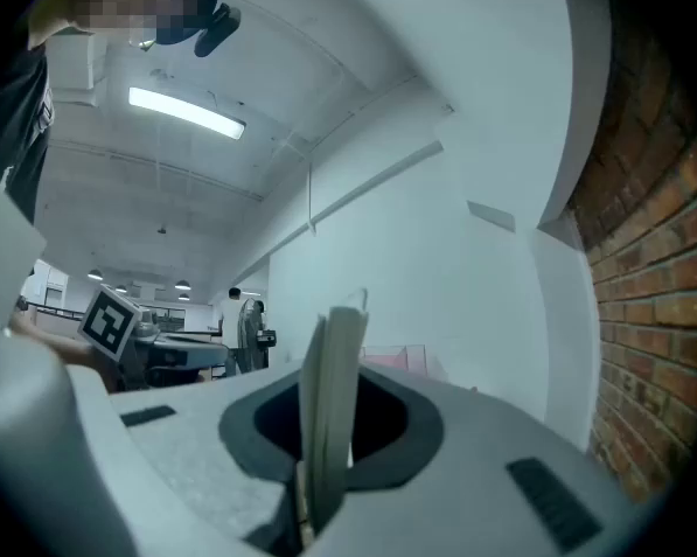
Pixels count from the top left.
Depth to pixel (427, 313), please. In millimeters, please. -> 841 millimeters
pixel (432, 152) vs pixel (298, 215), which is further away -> Pixel (298, 215)
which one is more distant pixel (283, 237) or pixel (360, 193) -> Pixel (283, 237)
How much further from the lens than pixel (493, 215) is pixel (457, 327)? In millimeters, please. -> 127 millimeters
